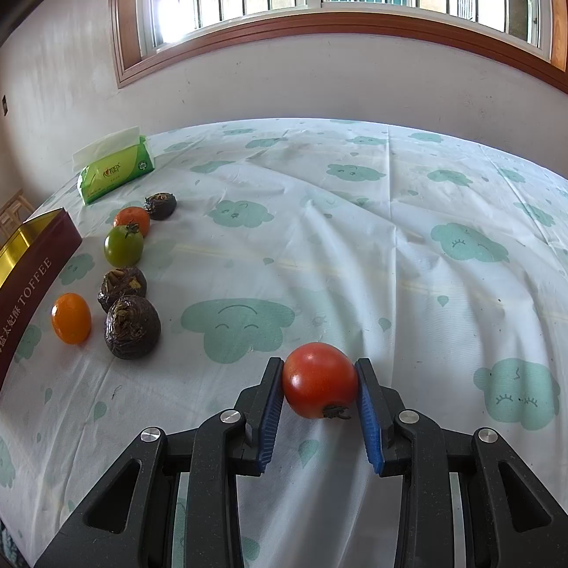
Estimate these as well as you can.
If the arm reached for the image centre instead of the green tissue pack, which way would it need to shift to reach the green tissue pack, left or right?
Left

If the green tissue pack were in the middle of the frame, which direction, left or right, would the camera turn to put the small red tomato at (320, 381) there instead?
Right

If the wrist camera were rolled a full turn about its viewing axis before the shot, which side of the green tomato at (123, 245) would the small red tomato at (320, 381) appear on, left or right?
Right

Comparing closeness to the camera, which of these claims is a mistake: the green tissue pack is nearer or the small red tomato at (320, 381) is nearer?
The green tissue pack is nearer

If a flash went off at the camera, which object would its light reach first, the green tissue pack or the small red tomato at (320, 381)?
The small red tomato

